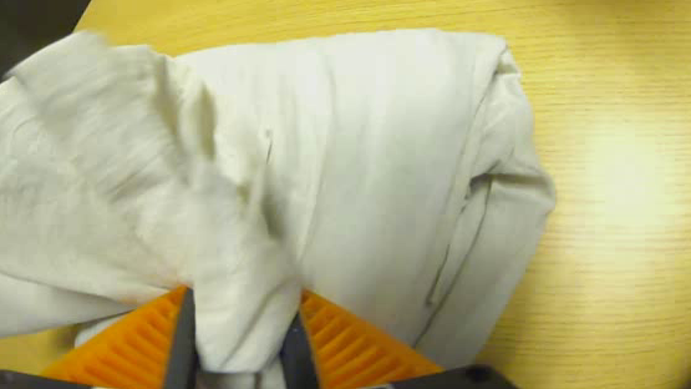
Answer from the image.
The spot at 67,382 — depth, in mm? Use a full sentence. The camera is separated from the spot at 67,382 by 63 millimeters.
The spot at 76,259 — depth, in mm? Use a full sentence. The camera is separated from the spot at 76,259 by 113 millimeters.
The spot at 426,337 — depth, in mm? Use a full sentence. The camera is separated from the spot at 426,337 by 158 millimeters.
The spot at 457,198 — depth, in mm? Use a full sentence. The camera is separated from the spot at 457,198 by 155 millimeters.
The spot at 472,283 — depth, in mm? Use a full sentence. The camera is separated from the spot at 472,283 by 159 millimeters.
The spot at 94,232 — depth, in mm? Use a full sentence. The camera is separated from the spot at 94,232 by 112 millimeters.
